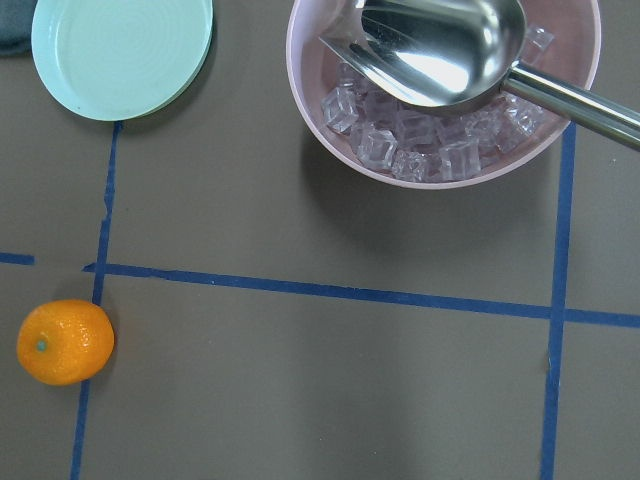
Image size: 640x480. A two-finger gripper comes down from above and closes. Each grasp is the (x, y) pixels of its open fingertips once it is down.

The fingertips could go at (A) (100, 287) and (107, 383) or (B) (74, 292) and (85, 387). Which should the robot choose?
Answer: B

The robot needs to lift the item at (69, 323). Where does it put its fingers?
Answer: [[63, 290], [77, 391]]

